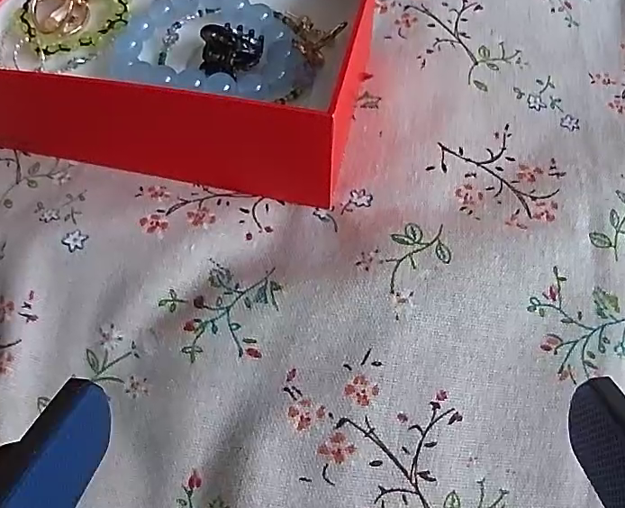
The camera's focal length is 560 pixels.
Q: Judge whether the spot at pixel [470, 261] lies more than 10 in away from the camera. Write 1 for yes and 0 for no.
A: 0
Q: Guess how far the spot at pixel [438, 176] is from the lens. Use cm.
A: 22 cm
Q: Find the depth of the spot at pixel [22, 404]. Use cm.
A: 18 cm
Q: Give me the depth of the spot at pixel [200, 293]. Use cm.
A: 20 cm
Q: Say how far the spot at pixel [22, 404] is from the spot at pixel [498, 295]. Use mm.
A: 177 mm
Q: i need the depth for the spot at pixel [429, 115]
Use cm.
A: 23 cm
